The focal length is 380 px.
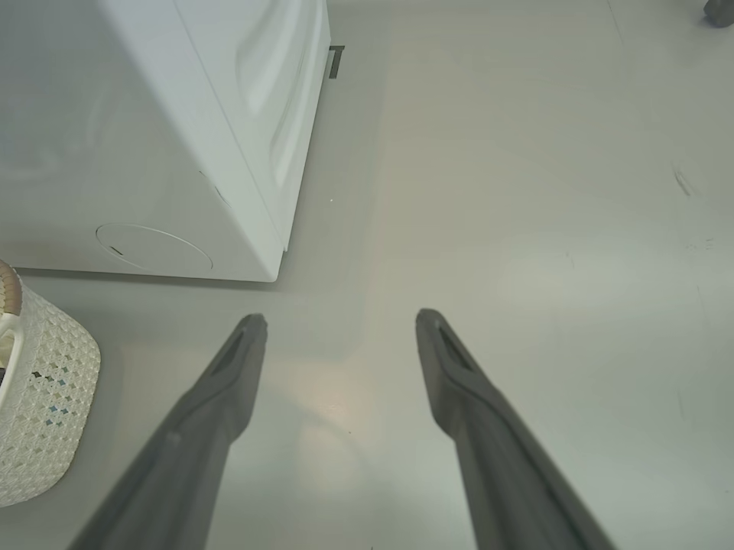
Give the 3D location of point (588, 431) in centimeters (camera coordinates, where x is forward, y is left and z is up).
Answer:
(35.3, -20.0, -14.3)

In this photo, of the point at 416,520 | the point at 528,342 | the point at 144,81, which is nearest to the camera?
the point at 144,81

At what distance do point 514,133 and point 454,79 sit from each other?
0.13 meters

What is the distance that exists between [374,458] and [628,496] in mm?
218

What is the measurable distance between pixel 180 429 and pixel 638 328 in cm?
44.5

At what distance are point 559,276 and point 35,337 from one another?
501 mm

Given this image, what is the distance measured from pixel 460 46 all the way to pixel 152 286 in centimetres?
56.4

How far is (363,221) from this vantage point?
45.9 centimetres

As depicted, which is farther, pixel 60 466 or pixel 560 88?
pixel 560 88

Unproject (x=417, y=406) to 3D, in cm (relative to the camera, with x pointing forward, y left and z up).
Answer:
(36.8, -4.8, -12.7)

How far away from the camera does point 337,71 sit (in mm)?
572

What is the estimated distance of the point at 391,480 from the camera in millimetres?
341

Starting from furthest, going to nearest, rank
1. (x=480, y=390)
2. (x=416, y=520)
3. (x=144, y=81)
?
(x=416, y=520) > (x=144, y=81) > (x=480, y=390)

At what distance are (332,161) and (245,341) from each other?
1.444 feet

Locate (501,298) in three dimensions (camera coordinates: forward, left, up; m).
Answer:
(0.410, -0.142, -0.025)

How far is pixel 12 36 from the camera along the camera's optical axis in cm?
15.3

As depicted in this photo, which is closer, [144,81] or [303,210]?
[144,81]

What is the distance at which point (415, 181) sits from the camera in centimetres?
48.1

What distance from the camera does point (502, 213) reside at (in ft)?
1.49

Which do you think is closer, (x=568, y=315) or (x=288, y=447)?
(x=288, y=447)

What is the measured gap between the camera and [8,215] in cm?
30.7

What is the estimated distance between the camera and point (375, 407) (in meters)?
0.37

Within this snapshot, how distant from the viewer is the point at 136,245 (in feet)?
1.13
